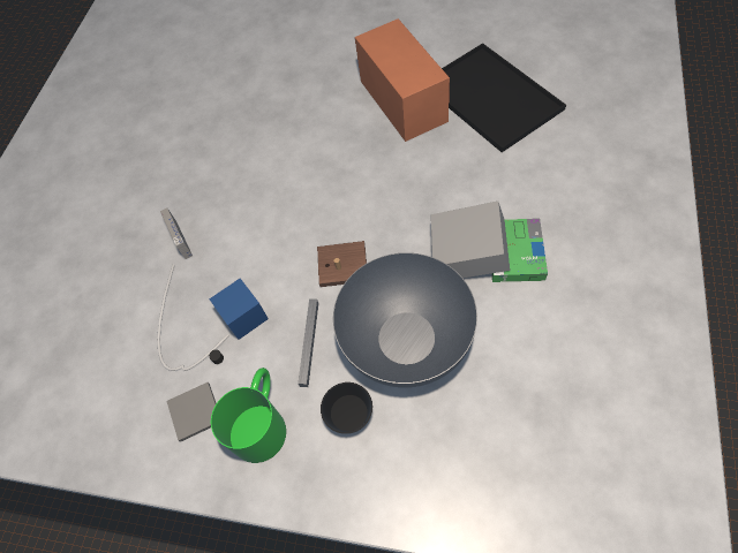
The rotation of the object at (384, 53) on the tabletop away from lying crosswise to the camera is 63 deg.
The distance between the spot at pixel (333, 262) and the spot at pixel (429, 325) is 17.5 cm.
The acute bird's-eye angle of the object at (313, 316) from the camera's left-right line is 86 deg.
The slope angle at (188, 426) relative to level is 1 deg.
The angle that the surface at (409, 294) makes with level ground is 39 deg.
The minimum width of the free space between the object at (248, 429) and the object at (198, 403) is 1.6 cm.
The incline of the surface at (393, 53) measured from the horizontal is 0 deg.
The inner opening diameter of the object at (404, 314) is 18.3 cm.
